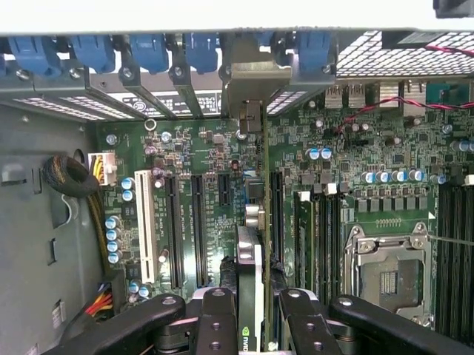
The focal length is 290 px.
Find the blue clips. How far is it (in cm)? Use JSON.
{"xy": [200, 51], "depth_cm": 10.5}
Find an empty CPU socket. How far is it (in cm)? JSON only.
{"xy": [389, 278], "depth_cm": 24.4}
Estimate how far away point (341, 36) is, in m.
0.120
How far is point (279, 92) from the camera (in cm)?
13.7
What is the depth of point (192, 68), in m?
0.117
